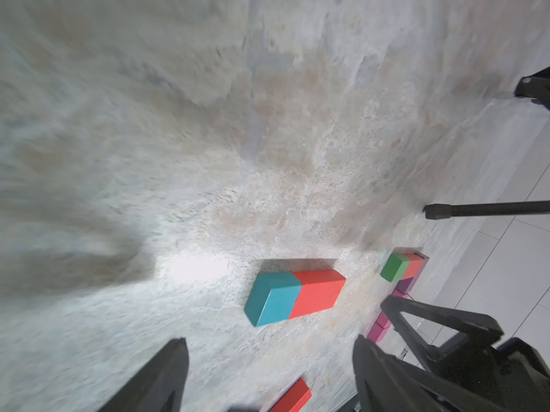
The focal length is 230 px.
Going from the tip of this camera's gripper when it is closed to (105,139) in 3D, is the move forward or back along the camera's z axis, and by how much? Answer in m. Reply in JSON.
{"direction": "back", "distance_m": 0.019}

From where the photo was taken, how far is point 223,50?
0.278 ft

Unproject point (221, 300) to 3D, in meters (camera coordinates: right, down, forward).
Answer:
(-0.032, 0.053, 0.134)

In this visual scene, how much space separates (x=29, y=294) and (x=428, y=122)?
26.8cm

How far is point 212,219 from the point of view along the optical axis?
10.9 centimetres

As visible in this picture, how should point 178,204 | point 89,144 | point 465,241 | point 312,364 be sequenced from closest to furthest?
point 89,144 < point 178,204 < point 312,364 < point 465,241

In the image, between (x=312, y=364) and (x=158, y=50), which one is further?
(x=312, y=364)

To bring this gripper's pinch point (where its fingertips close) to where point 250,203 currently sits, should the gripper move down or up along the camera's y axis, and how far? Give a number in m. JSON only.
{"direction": "up", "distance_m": 0.055}

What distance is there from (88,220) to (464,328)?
0.909ft

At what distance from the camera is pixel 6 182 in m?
0.063

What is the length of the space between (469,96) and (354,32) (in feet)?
0.627

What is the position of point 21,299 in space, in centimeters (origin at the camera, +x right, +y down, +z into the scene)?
(-8.6, 3.0, 7.5)

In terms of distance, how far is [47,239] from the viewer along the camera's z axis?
7.4cm

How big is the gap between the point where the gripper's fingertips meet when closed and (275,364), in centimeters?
14.5

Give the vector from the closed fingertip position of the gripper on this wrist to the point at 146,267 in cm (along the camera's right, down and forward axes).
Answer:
(-5.5, -2.9, 0.6)

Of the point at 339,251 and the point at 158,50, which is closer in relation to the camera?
the point at 158,50

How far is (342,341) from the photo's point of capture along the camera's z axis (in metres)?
0.305

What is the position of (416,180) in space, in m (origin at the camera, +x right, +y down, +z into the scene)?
(0.143, -0.024, 0.237)

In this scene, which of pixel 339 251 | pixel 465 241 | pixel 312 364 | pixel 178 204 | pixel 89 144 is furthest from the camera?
pixel 465 241

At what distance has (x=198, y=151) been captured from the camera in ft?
0.306

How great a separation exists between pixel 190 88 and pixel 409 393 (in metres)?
0.112

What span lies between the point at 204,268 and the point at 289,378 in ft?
0.658

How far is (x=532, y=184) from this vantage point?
58.5 cm

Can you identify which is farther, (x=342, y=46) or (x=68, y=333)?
(x=342, y=46)

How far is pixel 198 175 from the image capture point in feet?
0.318

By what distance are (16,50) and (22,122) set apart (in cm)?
1.6

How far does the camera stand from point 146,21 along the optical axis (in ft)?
0.228
